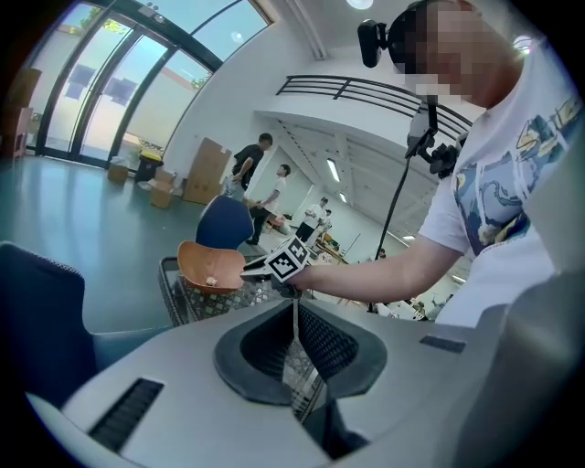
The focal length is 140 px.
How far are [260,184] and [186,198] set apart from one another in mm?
2103

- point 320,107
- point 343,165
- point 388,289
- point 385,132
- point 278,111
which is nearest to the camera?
point 388,289

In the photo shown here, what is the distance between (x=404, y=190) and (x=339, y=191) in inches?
88.38

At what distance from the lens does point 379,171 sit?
263.6cm

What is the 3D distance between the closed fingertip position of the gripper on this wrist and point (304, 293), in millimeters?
678

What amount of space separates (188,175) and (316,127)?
2.863 meters

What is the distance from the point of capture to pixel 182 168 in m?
2.186

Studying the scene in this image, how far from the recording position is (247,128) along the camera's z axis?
268.7 cm

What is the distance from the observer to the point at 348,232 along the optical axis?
4.424 metres

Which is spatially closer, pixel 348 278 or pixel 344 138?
pixel 348 278

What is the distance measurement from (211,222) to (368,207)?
14.449 feet

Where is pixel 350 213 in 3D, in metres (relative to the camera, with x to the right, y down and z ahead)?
(1.888, -0.611, 4.420)

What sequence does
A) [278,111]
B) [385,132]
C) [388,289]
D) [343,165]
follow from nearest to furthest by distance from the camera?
[388,289] → [385,132] → [278,111] → [343,165]

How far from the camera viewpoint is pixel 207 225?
2.658 ft

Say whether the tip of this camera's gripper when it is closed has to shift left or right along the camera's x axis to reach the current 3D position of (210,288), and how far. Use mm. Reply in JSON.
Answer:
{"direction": "left", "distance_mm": 232}

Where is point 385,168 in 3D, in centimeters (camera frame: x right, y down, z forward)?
(188.1, -130.5, 240.9)

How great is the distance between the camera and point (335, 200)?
4641 millimetres

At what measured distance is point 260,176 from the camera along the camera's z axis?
3.843 metres

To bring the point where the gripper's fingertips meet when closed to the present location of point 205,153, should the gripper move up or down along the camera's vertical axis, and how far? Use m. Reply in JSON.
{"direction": "up", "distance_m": 1.639}

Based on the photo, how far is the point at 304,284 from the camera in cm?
32.8

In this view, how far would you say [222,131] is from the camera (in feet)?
7.735

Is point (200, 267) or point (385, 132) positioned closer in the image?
point (200, 267)

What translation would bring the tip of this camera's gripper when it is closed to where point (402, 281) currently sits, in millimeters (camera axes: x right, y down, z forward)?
(231, 56, 139)

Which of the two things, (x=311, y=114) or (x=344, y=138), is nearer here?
(x=311, y=114)

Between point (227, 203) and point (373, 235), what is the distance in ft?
14.277

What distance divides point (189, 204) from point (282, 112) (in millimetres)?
2594

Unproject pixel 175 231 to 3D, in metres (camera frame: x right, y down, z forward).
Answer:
(-1.612, 0.002, 1.526)
